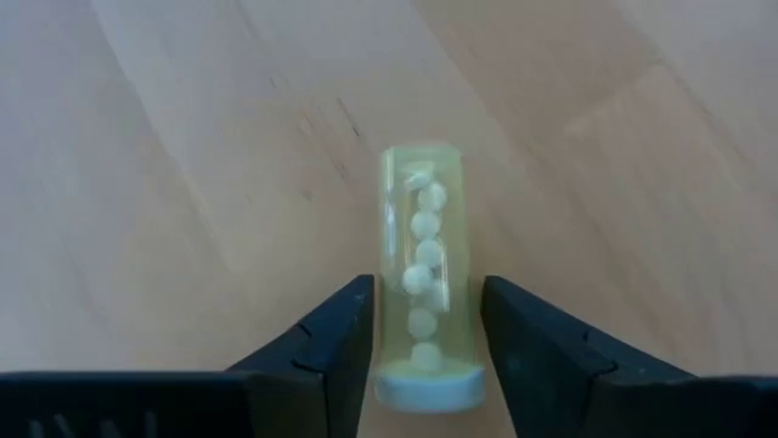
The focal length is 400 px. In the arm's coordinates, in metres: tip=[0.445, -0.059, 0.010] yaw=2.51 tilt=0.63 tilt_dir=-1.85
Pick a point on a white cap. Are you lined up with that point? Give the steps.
White cap: at (424, 389)
Where the gripper would land if lowered vertically: (428, 291)
Error right in the image ~ 0.001 m
Error up in the image ~ -0.023 m
Image right, in the arm's axes = (cos(yaw), sin(yaw)) = (cos(2.51), sin(2.51)) = (-0.807, 0.590)
Image up, in the arm's axes = (-sin(yaw), cos(yaw)) = (-0.590, -0.807)
Move = error right * image right + error up * image up = 0.001 * (-0.807, 0.590) + (-0.023) * (-0.590, -0.807) = (0.013, 0.019) m
Goal = tip + move = (0.445, -0.059) + (0.013, 0.019) = (0.458, -0.040) m
Distance to move = sqrt(0.013**2 + 0.019**2) = 0.023 m
Lined up (within 0.02 m)? 0.023 >= 0.02, so no
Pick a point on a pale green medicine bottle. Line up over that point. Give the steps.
Pale green medicine bottle: at (423, 243)
Where the gripper would land if lowered vertically: (428, 291)
Error right in the image ~ 0.000 m
Error up in the image ~ 0.011 m
Image right, in the arm's axes = (cos(yaw), sin(yaw)) = (cos(2.51), sin(2.51)) = (-0.807, 0.590)
Image up, in the arm's axes = (-sin(yaw), cos(yaw)) = (-0.590, -0.807)
Move = error right * image right + error up * image up = 0.000 * (-0.807, 0.590) + 0.011 * (-0.590, -0.807) = (-0.006, -0.009) m
Goal = tip + move = (0.445, -0.059) + (-0.006, -0.009) = (0.439, -0.068) m
Distance to move = sqrt((-0.006)**2 + (-0.009)**2) = 0.011 m
Already lined up (within 0.02 m)? 0.011 < 0.02, so yes
